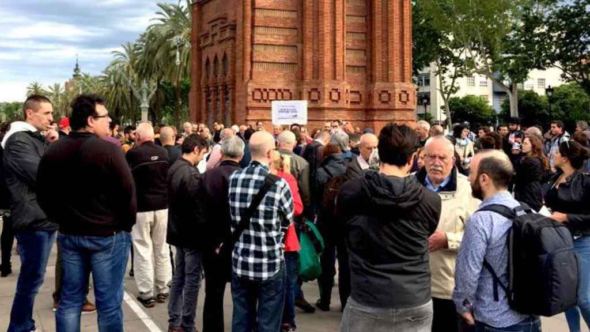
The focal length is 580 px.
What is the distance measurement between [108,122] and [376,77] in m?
22.3

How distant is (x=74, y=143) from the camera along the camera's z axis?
15.9 feet

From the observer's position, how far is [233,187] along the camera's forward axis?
199 inches

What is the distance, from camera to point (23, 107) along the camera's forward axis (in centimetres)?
658

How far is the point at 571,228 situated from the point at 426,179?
2.05 meters

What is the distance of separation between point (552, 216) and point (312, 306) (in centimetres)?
319

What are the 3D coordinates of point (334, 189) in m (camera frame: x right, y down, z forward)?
(0.46, 0.27, 6.75)

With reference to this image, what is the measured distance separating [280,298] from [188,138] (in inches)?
107

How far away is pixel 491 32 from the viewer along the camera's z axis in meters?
44.8

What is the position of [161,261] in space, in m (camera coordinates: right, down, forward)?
(-1.84, 1.31, 8.03)

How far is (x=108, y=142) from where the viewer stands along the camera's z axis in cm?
487

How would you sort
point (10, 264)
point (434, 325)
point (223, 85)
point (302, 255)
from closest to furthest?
point (434, 325)
point (302, 255)
point (10, 264)
point (223, 85)

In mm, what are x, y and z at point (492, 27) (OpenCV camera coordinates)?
(15085, -10562, 44406)

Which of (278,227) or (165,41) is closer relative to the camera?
(278,227)

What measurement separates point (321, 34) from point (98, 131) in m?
21.0

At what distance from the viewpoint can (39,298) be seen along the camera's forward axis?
8.05 m

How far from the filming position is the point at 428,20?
48.6 meters

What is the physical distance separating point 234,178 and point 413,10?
48.4m

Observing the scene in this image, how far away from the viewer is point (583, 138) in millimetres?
9055

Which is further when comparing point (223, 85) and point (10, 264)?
point (223, 85)

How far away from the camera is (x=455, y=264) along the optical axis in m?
3.86

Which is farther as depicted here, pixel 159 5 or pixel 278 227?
pixel 159 5

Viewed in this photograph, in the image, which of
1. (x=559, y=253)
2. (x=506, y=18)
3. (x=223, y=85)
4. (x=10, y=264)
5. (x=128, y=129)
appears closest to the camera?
(x=559, y=253)
